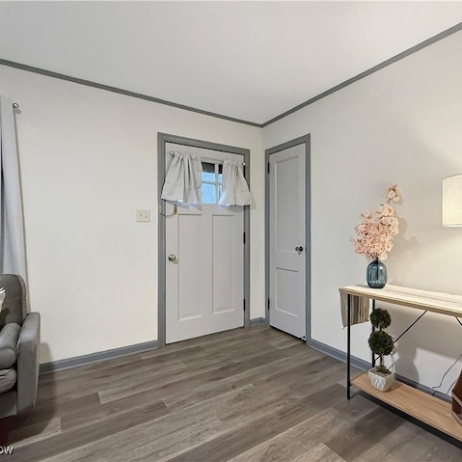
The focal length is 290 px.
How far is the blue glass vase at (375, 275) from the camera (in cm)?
205.7
